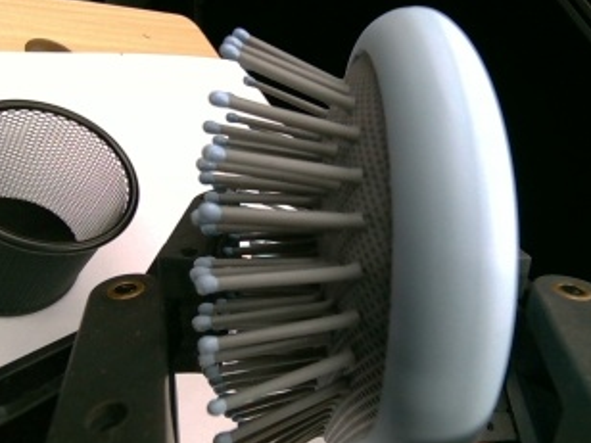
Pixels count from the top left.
Between the spot at pixel column 503, row 261 and the spot at pixel column 154, row 20, the one more in the foreground is the spot at pixel column 503, row 261.
Between the spot at pixel column 570, row 234 and the spot at pixel column 398, row 94, the one more in the foreground is the spot at pixel column 398, row 94.
The segment joining the spot at pixel column 590, row 336 and the spot at pixel column 398, row 94 has a length of 4.9 cm.
The depth of the spot at pixel column 590, row 336 is 6.4 cm.
